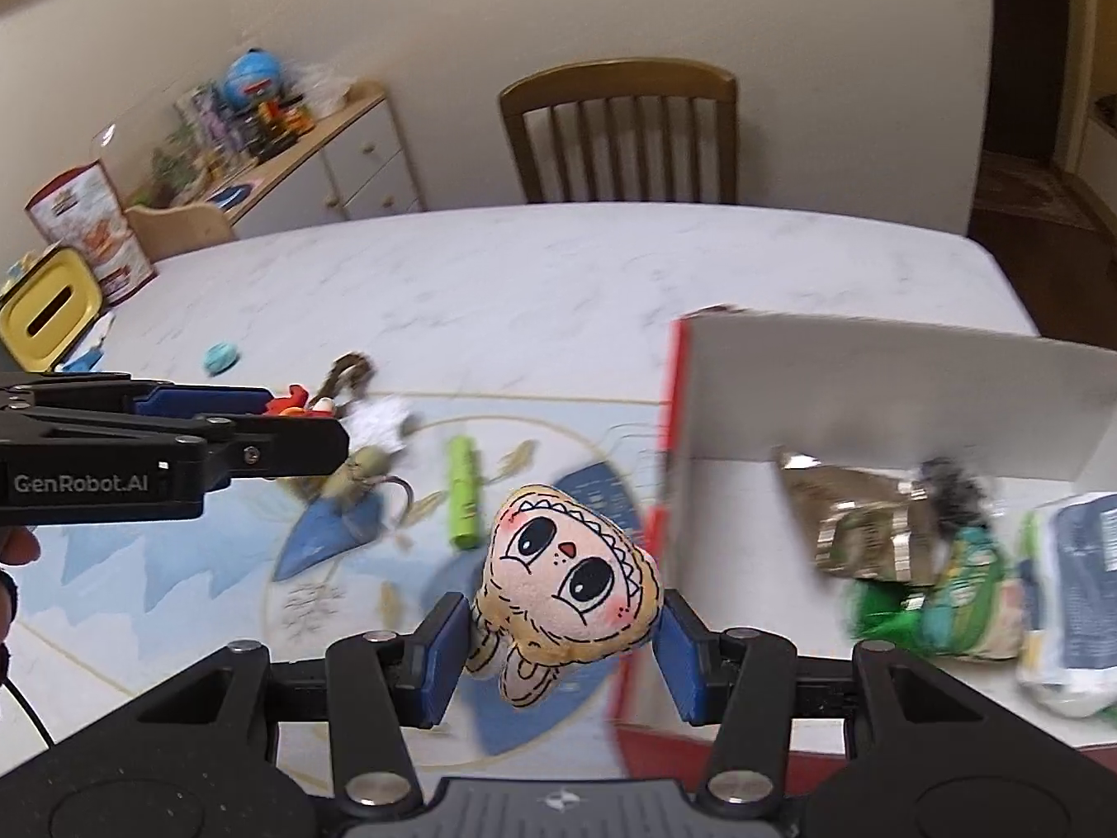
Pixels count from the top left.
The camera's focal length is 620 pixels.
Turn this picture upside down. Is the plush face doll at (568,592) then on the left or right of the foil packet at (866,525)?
right
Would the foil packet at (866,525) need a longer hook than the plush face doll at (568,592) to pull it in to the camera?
yes
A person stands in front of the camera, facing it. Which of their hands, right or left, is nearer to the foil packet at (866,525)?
left
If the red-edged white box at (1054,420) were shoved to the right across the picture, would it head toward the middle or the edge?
the edge
